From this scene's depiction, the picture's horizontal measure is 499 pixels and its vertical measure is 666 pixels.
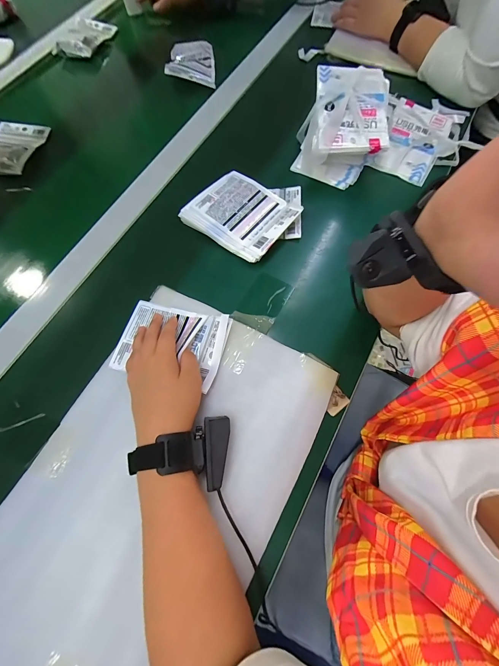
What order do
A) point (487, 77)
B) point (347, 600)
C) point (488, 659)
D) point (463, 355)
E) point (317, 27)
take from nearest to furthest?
point (488, 659) → point (347, 600) → point (463, 355) → point (487, 77) → point (317, 27)

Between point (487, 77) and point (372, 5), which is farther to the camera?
point (372, 5)

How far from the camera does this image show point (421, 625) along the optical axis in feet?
0.524

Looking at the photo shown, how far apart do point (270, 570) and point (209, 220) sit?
0.438m

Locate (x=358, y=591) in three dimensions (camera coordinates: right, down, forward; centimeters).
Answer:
(7.7, 18.5, 20.1)

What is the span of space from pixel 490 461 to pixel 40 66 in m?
1.043

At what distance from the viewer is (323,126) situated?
1.354 feet

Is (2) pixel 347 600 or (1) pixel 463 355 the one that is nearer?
(2) pixel 347 600

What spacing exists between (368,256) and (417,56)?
672mm

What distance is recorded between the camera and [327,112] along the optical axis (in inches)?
16.19

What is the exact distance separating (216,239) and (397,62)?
52.4 centimetres

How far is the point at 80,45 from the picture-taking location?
1.914ft

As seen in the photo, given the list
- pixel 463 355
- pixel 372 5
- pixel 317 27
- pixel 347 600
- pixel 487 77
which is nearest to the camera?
pixel 347 600

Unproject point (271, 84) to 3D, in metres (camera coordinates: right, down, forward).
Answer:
(0.048, -0.534, 0.607)

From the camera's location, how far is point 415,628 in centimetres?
16.0

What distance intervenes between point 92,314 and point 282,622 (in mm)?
649

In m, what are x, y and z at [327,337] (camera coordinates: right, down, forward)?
(0.112, 0.007, 0.404)

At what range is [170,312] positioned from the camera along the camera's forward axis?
37.9 centimetres

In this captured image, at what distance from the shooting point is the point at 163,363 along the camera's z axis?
30.2 centimetres

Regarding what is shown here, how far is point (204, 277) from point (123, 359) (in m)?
0.403

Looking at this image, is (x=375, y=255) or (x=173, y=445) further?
(x=173, y=445)

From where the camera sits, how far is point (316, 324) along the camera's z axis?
405 millimetres

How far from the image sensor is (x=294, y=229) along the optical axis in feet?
1.399
